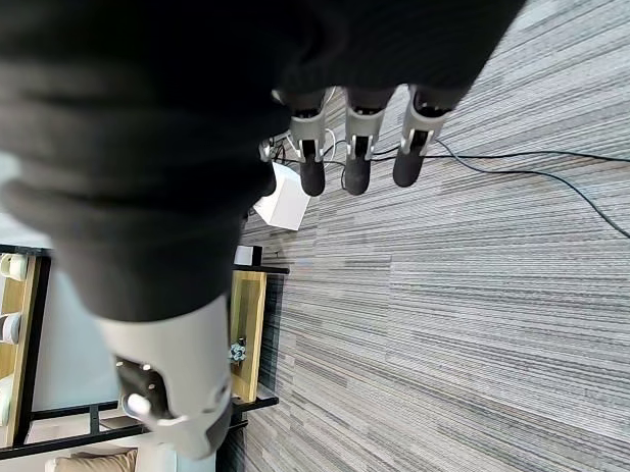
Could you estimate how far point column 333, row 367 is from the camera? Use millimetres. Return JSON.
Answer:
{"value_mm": 988}
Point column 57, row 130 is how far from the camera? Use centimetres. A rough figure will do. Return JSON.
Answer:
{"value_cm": 4}
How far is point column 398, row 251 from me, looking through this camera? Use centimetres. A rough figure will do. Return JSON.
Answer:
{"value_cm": 86}
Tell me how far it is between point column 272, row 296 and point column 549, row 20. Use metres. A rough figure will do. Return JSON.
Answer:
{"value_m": 1.16}
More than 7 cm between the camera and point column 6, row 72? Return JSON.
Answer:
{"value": false}
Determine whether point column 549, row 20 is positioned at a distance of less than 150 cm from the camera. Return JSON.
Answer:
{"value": true}
